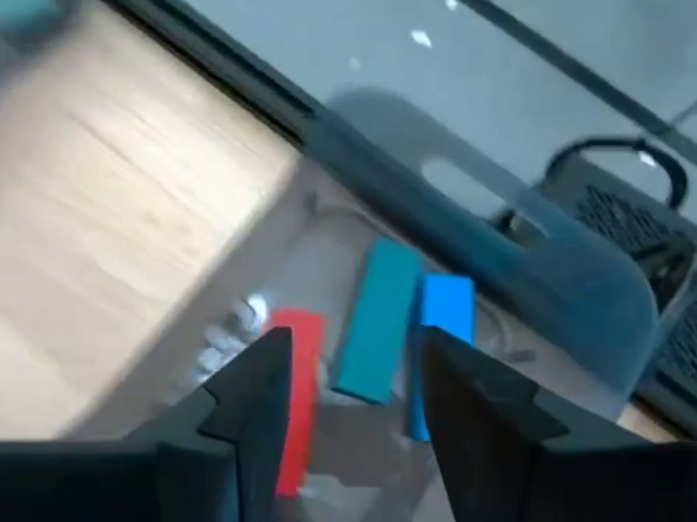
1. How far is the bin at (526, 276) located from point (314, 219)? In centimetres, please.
Approx. 10.2 cm.
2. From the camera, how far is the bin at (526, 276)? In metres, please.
Approx. 0.212 m.
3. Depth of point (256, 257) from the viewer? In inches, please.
Approx. 9.0 in.
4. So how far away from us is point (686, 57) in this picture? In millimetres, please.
Approx. 1482 mm.
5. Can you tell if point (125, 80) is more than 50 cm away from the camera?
Nope.
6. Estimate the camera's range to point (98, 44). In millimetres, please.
Approx. 245 mm.
